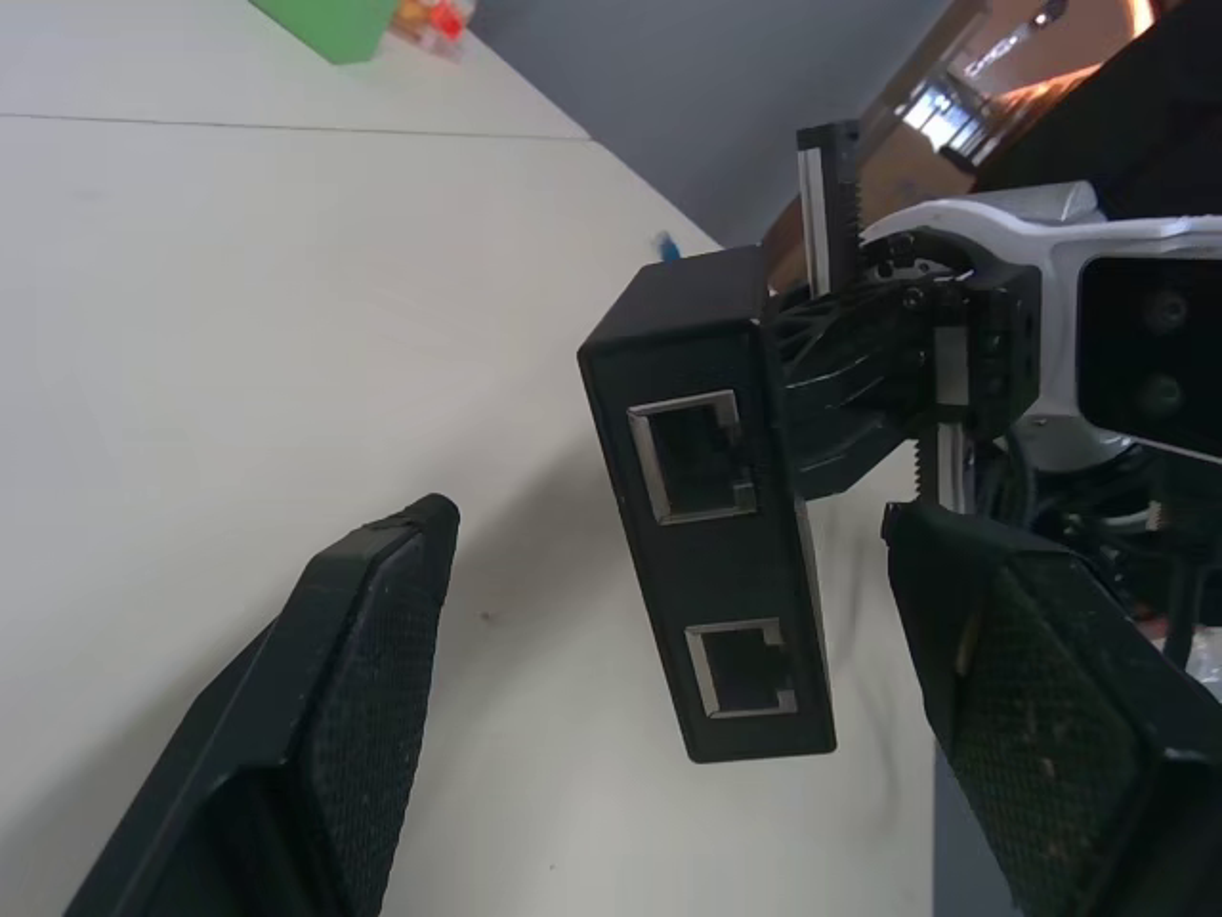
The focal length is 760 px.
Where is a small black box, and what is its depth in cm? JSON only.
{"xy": [680, 371], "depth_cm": 9.0}
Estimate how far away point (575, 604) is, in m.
0.250
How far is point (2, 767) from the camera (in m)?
0.129
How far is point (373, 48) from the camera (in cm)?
47.4
